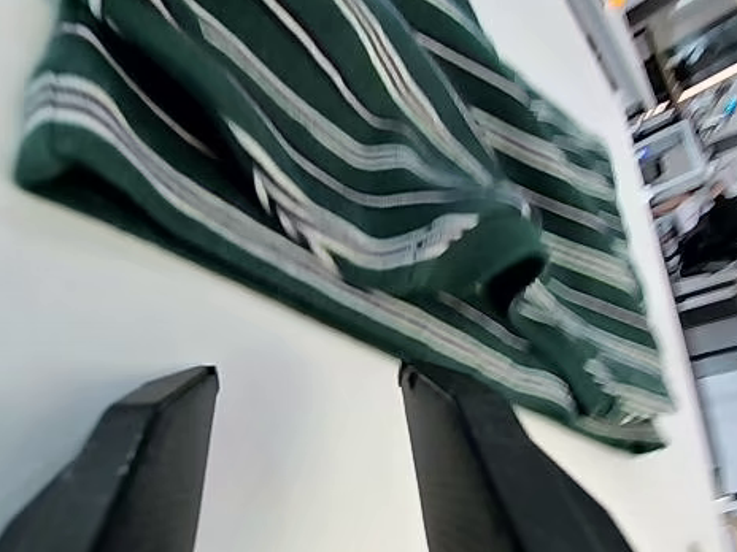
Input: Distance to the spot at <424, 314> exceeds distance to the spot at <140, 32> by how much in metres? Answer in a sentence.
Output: My estimate is 0.063 meters.
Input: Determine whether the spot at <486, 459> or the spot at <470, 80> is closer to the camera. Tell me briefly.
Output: the spot at <486, 459>
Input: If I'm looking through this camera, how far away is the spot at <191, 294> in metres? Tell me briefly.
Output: About 0.106 meters.
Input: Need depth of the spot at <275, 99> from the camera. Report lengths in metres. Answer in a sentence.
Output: It's 0.143 meters away.
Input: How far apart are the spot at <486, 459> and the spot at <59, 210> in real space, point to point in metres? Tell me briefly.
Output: Best guess: 0.089 meters.
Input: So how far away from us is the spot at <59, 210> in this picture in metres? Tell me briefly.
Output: Somewhere near 0.092 meters.
